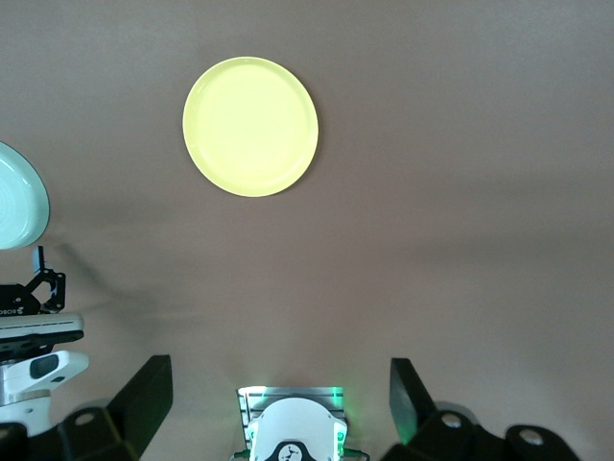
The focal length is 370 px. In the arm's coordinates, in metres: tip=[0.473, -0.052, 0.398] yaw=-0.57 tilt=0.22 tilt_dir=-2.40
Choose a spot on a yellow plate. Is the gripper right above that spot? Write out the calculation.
Yellow plate: pixel (250, 119)
Going straight down, the gripper lands at: (314, 183)
Error right in the image: about -0.087 m
Error up in the image: about 0.091 m
Image right, in the arm's axes = (cos(yaw), sin(yaw)) = (cos(-0.57), sin(-0.57)) = (0.842, -0.540)
Image up, in the arm's axes = (-sin(yaw), cos(yaw)) = (0.540, 0.842)
Move = error right * image right + error up * image up = -0.087 * (0.842, -0.540) + 0.091 * (0.540, 0.842) = (-0.024, 0.124) m
Goal = tip + move = (0.473, -0.052) + (-0.024, 0.124) = (0.449, 0.072) m
Distance to move = sqrt((-0.024)^2 + 0.124^2) = 0.126 m
Lined up (within 0.02 m)? 0.126 >= 0.02, so no
